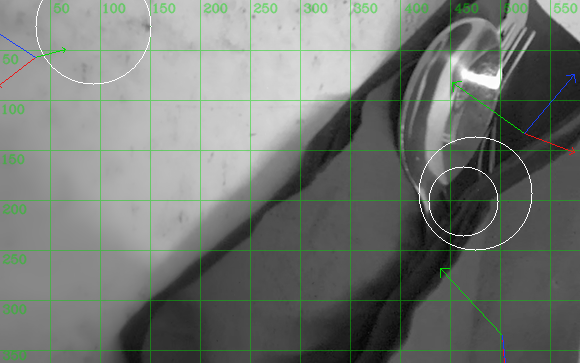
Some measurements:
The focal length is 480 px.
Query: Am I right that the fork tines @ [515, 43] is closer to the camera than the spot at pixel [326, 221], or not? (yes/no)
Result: no
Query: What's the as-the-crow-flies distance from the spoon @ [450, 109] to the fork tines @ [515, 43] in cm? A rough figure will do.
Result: 5
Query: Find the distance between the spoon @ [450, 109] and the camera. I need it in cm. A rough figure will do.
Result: 14
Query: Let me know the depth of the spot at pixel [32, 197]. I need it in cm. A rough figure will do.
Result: 8
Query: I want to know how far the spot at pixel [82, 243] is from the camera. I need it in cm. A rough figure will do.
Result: 9
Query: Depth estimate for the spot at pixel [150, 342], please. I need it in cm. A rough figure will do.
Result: 10
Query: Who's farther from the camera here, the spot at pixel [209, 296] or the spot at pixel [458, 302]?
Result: spot at pixel [458, 302]
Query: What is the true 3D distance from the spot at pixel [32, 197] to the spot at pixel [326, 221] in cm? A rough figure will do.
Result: 7
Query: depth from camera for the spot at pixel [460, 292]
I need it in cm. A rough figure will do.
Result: 14
